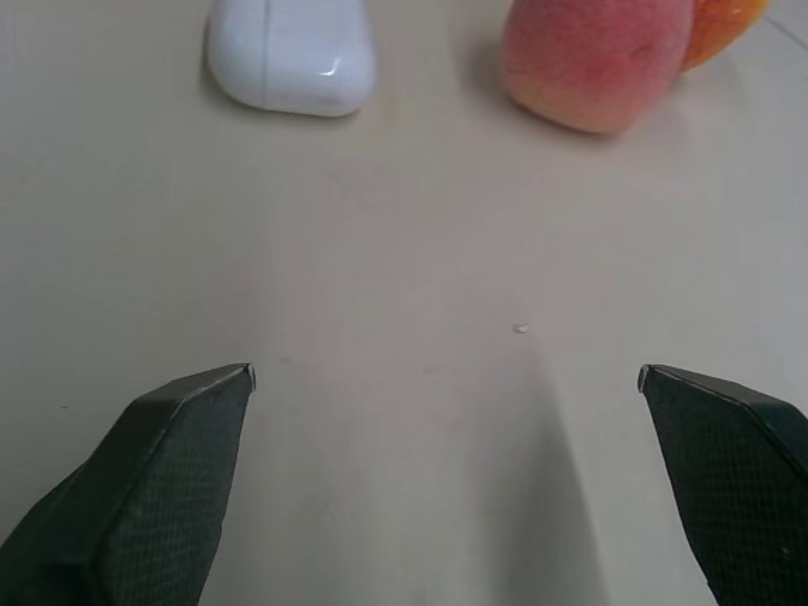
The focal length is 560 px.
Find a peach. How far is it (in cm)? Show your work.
Location: (595, 58)
Edges: (502, 64), (681, 64)
Size in pixels = 681 - 502 = 179 px
True size ≈ 5.6 cm
Depth = focal length * true size / size in pixels = 560 * 5.6 / 179 = 17.5 cm
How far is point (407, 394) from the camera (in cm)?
12.7
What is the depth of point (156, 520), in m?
0.06
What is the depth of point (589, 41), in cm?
16.8
